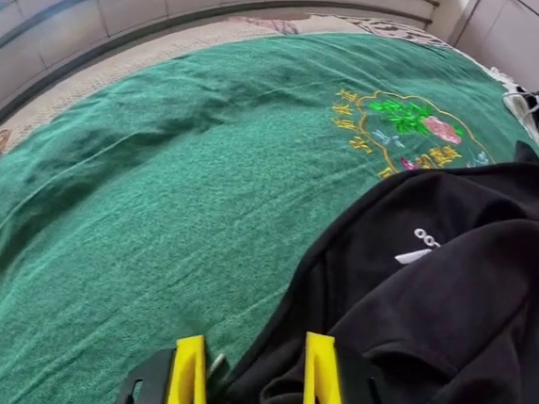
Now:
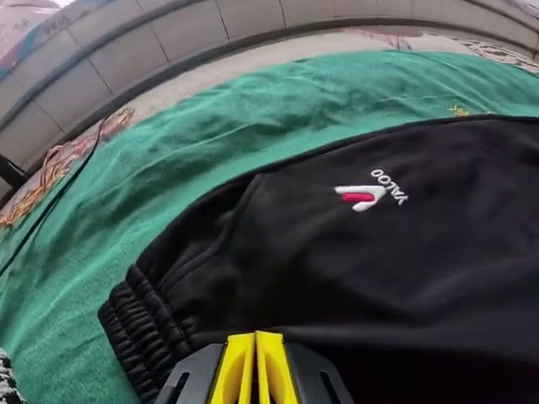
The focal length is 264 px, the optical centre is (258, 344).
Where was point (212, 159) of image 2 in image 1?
[93, 180]
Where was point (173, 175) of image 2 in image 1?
[55, 205]
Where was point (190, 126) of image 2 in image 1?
[66, 146]
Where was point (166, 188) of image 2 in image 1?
[49, 222]
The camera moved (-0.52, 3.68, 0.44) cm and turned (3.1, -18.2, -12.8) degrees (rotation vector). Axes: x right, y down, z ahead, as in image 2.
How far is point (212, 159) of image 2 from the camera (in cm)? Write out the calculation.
Match in image 1: (93, 180)
Lens distortion: too large to triangulate
Estimated depth ≈ 34.5 cm
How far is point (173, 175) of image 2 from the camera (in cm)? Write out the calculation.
Match in image 1: (55, 205)
Lens distortion: too large to triangulate
Estimated depth ≈ 35.0 cm
